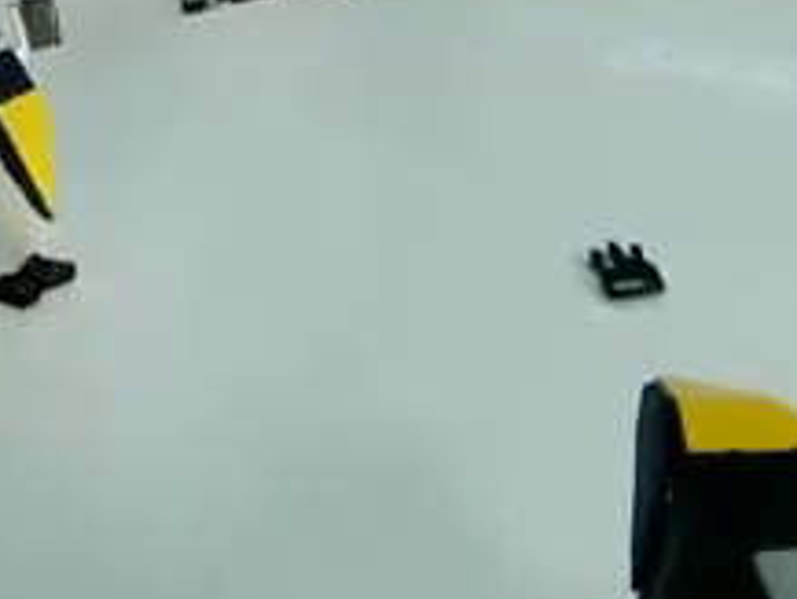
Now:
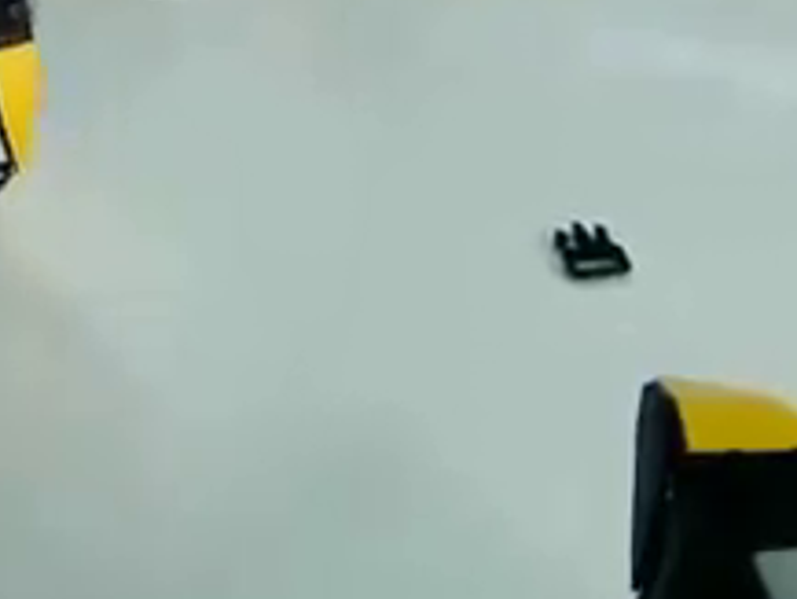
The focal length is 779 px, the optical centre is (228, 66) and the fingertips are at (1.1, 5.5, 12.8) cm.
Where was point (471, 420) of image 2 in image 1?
[501, 445]
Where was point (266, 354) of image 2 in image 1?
[291, 381]
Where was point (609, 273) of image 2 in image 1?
[644, 292]
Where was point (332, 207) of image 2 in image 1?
[359, 231]
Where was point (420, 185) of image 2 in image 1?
[448, 207]
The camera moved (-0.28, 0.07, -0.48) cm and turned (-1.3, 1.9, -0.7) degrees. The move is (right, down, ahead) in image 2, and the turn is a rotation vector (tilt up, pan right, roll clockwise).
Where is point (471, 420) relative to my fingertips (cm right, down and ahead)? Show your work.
Same point in image 1: (501, 445)
Lens distortion: too large to triangulate
Depth ≈ 16.8 cm
Right of the camera ≈ 5.9 cm
Down from the camera ≈ 8.6 cm
From the fingertips = (right, down, depth) − fingertips = (5.9, 8.6, 16.8) − (1.1, 5.5, 12.8) = (4.8, 3.1, 4.0) cm
Is that point where the fingertips would close? no
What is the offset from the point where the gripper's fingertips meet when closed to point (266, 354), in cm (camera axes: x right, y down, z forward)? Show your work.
Same point in image 1: (291, 381)
Lens distortion: too large to triangulate
Depth ≈ 20.7 cm
Right of the camera ≈ 1.1 cm
Down from the camera ≈ 8.1 cm
From the fingertips = (right, down, depth) − fingertips = (1.1, 8.1, 20.7) − (1.1, 5.5, 12.8) = (0.0, 2.6, 7.9) cm
Is that point where the fingertips would close? no
